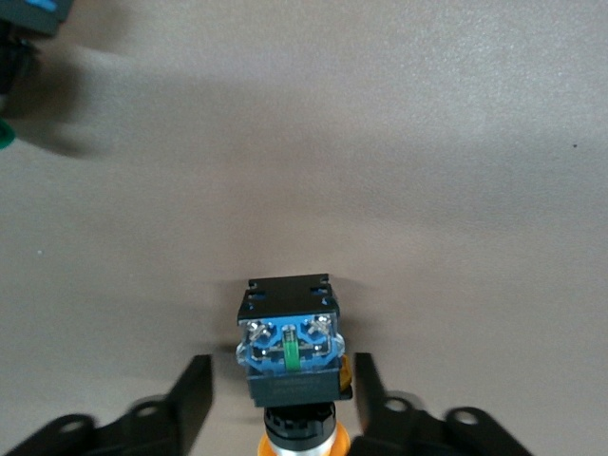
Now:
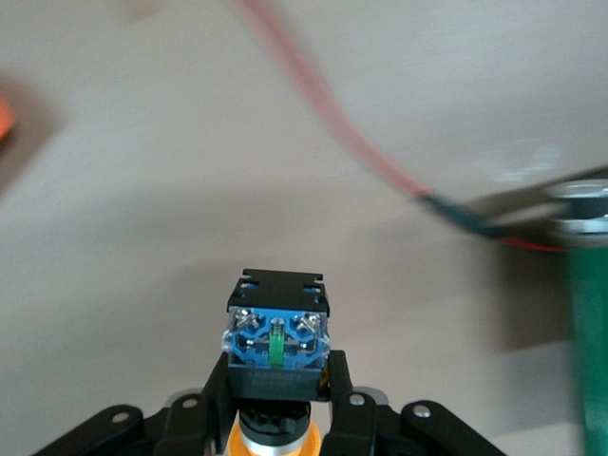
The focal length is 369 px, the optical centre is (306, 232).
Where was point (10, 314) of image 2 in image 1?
[299, 190]
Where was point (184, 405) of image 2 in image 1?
on the gripper
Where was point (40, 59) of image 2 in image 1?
out of view
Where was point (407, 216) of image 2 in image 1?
out of view
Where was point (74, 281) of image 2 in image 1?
[442, 176]
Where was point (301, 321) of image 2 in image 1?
moved
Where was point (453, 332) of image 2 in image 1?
out of view
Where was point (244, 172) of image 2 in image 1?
out of view
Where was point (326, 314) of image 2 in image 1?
moved
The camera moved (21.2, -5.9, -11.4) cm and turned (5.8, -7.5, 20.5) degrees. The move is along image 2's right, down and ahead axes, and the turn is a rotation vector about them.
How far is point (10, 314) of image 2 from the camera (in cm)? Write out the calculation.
In image 1: (299, 190)
Lens distortion: small
With the camera's turn undone = (299, 190) rotated by (-5.8, 7.5, -20.5) degrees = (339, 223)
Shift in x = 339 - 10 = 329 px
Pixels from centre = 339 - 306 = 33 px
Depth = (focal length * move right - pixels from centre * move ahead) / shift = (369 * 21.2 - 33 * (-11.4)) / 329 = (7822.8 - (-376.2)) / 329 = 8199 / 329 = 24.9 cm
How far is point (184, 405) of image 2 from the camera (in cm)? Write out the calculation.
In image 1: it moves with the camera, so can't triangulate
Estimated depth ~ 11.5 cm
